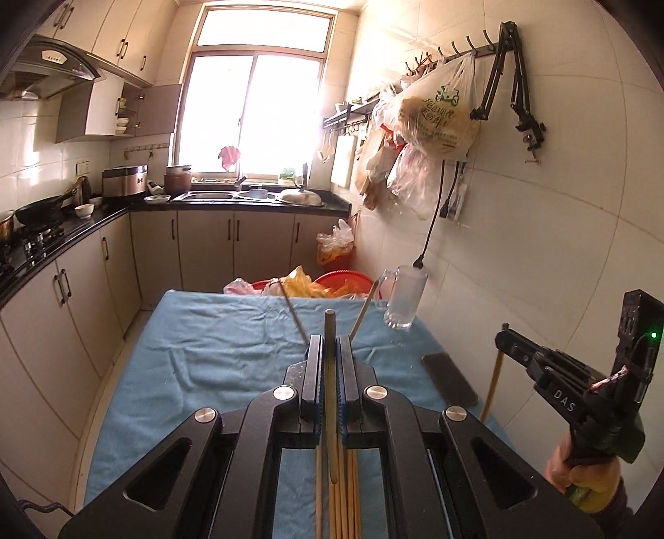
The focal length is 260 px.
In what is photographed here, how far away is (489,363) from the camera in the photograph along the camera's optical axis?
21.81 inches

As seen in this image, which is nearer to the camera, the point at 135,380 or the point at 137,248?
the point at 135,380

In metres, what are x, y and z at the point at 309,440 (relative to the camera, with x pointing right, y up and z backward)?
(-0.006, -0.049, -0.065)

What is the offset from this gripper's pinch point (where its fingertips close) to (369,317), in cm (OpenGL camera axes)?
(10.5, -7.7, -54.9)

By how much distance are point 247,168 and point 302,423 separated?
2173mm

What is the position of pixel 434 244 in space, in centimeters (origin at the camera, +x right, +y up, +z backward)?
(35.2, 10.9, -80.7)

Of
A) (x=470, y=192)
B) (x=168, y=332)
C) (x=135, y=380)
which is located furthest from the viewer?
(x=470, y=192)

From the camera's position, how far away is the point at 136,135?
1379 mm

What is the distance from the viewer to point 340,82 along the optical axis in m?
1.640

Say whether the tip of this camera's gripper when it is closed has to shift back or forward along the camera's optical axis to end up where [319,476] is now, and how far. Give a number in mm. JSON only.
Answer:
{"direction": "forward", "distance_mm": 142}

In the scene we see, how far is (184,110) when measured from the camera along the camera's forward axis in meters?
1.509

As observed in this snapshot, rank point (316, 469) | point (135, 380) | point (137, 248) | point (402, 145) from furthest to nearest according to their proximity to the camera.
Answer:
point (137, 248) → point (402, 145) → point (135, 380) → point (316, 469)

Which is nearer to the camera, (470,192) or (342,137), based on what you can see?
(470,192)

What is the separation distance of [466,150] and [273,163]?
171.0 cm

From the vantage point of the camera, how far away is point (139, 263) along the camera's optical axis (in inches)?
53.97

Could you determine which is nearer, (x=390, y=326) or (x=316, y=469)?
(x=316, y=469)

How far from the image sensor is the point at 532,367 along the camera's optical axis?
5.57 inches

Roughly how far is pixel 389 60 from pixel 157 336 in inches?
63.04

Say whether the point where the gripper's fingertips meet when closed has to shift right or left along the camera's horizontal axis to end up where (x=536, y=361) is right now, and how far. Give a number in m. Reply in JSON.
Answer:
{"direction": "right", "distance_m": 0.158}

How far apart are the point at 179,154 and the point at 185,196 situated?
1.985 ft

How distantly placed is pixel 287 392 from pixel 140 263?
71.54 inches

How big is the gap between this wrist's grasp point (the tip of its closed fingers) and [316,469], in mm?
285

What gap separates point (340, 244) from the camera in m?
1.414

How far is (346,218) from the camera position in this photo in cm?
160.5

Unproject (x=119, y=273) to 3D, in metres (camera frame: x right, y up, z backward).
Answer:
(-1.271, 0.019, -1.153)

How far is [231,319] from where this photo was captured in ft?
1.857

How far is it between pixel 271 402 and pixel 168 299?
0.652 meters
